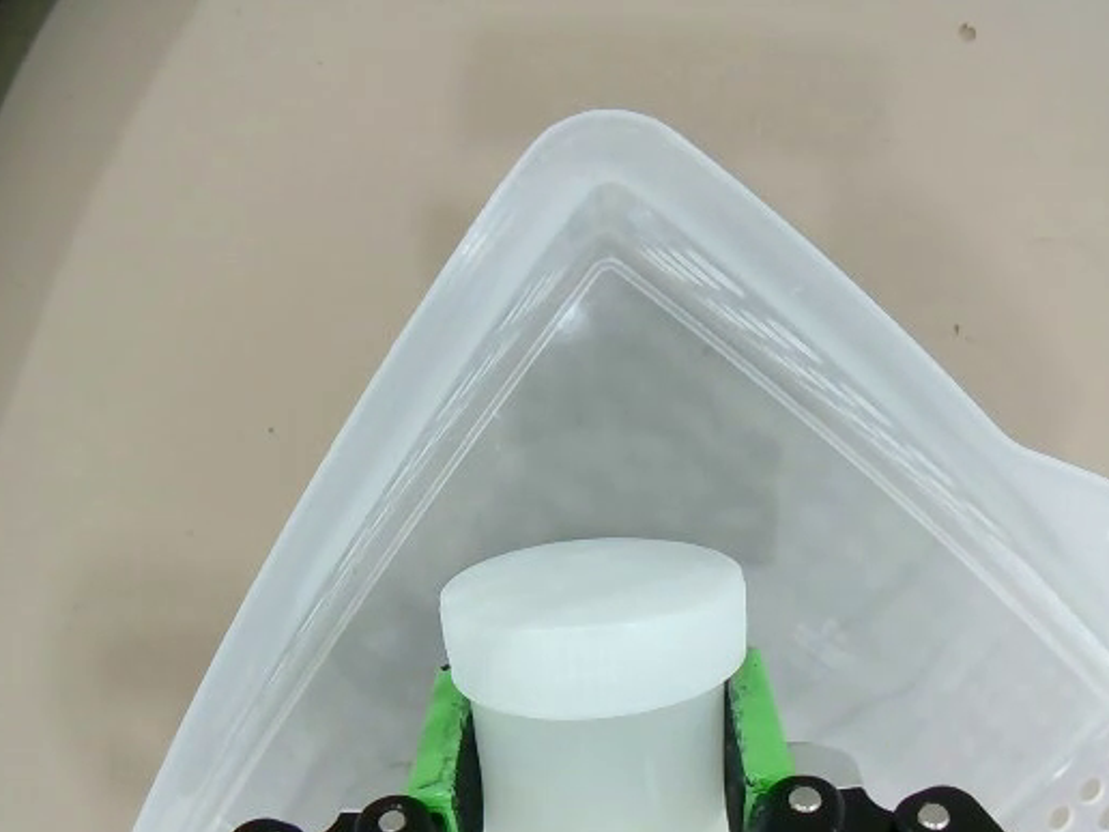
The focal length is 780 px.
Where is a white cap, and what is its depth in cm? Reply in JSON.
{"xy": [577, 628], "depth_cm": 11.1}
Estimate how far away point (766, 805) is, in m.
0.102
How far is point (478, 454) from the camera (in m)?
0.152
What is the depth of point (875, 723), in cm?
18.1
